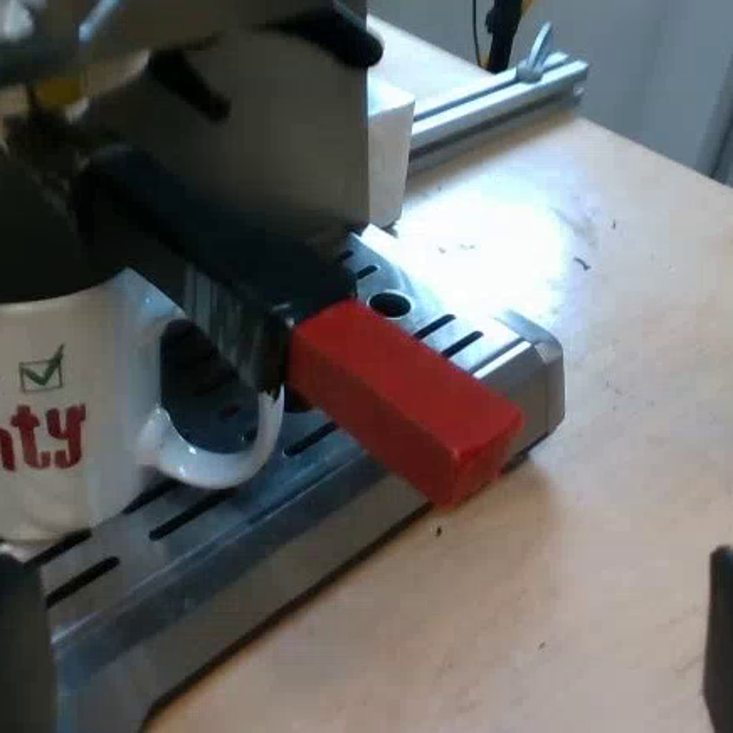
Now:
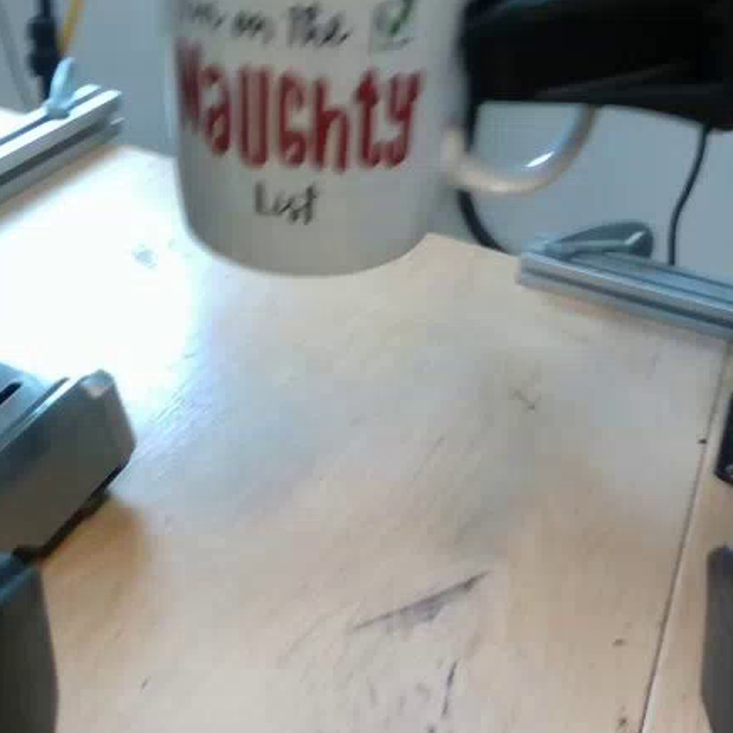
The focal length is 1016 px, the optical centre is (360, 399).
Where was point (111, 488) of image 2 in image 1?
[534, 451]
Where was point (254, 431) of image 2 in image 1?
[676, 431]
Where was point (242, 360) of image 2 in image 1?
[673, 356]
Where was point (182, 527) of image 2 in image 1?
[592, 506]
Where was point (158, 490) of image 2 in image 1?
[574, 463]
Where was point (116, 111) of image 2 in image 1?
[581, 82]
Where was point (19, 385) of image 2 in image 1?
[480, 334]
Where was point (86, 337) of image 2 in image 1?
[523, 298]
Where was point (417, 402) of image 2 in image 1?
out of view
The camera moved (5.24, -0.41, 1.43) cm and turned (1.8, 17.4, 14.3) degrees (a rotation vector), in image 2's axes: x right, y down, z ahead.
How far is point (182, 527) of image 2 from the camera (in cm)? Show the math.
In image 1: (592, 506)
Lens distortion: small
Without the rotation = (592, 506) rotated by (-1.8, -17.4, -14.3) degrees = (305, 514)
Parallax in x = 305 − 182 = 123 px
Pixels from centre = 305 − 360 = -55 px
Depth = (focal length × move right − pixels from centre × move ahead) ÷ parallax = (1016 × 5.24 − (-55) × 1.43) ÷ 123 = (5323.84 − (-78.65)) ÷ 123 = 5402.49 ÷ 123 = 43.9 cm
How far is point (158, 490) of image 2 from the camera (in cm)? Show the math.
In image 1: (574, 463)
Lens distortion: small
Without the rotation = (574, 463) rotated by (-1.8, -17.4, -14.3) degrees = (278, 478)
Parallax in x = 278 − 158 = 120 px
Pixels from centre = 278 − 360 = -82 px
Depth = (focal length × move right − pixels from centre × move ahead) ÷ parallax = (1016 × 5.24 − (-82) × 1.43) ÷ 120 = (5323.84 − (-117.26)) ÷ 120 = 5441.1 ÷ 120 = 45.3 cm
